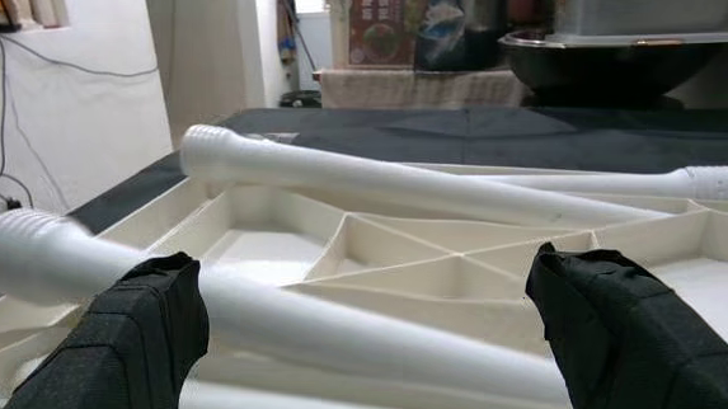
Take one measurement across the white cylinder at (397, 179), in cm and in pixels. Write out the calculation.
True size: about 34.8 cm
Opposite edges: (182, 149), (657, 217)
Size in pixels = sqrt((657 - 182)^2 + (217 - 149)^2) = 480 px
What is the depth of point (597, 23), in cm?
82.8
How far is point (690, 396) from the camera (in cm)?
6.3
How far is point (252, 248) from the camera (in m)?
0.39
